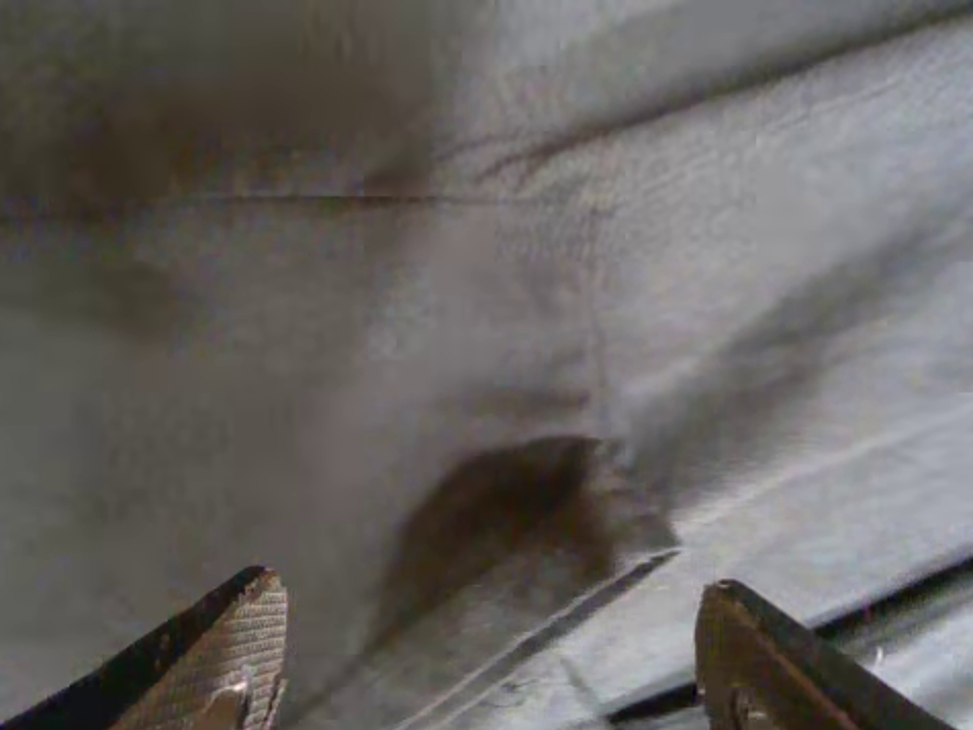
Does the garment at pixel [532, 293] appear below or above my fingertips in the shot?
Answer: Above
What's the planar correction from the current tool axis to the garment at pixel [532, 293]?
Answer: Right 0.8 cm; up 2.6 cm
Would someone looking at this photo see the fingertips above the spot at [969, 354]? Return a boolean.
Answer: False
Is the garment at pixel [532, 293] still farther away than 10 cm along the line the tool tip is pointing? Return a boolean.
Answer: False
